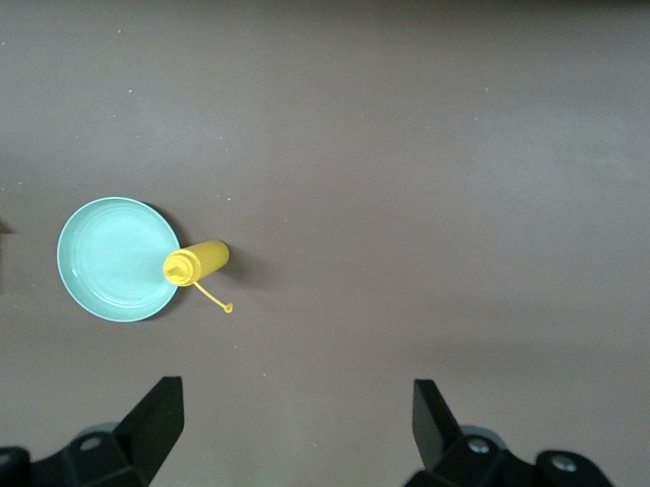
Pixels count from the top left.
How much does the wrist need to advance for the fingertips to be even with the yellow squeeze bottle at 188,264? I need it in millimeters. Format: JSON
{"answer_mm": 320}
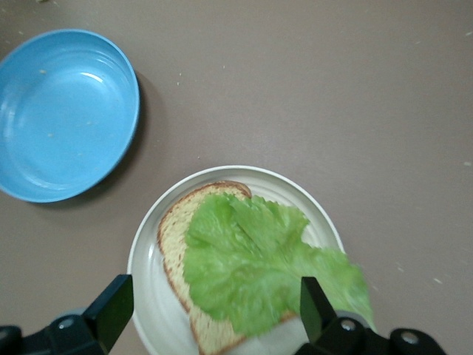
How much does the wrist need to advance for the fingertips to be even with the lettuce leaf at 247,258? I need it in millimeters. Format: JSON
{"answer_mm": 81}
